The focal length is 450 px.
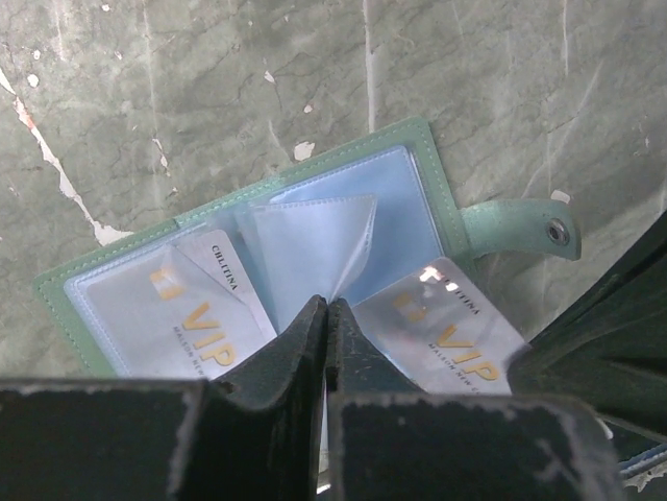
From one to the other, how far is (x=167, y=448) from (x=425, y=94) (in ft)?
0.533

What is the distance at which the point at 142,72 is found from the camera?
16.1 cm

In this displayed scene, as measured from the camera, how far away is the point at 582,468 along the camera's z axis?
0.100 ft

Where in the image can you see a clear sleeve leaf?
(309, 245)

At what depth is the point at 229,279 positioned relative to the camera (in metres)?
0.169

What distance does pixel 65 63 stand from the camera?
15.8 cm

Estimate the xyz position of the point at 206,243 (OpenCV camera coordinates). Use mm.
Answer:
(-46, -2, 166)

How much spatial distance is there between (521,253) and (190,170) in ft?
0.451

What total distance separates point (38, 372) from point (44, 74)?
115 millimetres

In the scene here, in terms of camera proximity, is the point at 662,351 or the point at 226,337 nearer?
the point at 662,351

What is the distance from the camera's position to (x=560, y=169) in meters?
0.180

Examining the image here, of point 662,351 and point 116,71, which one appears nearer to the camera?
point 662,351

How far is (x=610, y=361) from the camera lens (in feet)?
0.377

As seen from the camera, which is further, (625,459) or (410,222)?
(625,459)

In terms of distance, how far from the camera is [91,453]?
0.104ft

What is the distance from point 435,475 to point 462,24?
0.171 metres

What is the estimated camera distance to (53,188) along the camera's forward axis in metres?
0.168

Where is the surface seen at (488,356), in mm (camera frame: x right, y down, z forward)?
(52, 36, 150)

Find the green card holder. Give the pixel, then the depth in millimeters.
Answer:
(409, 141), 172 millimeters
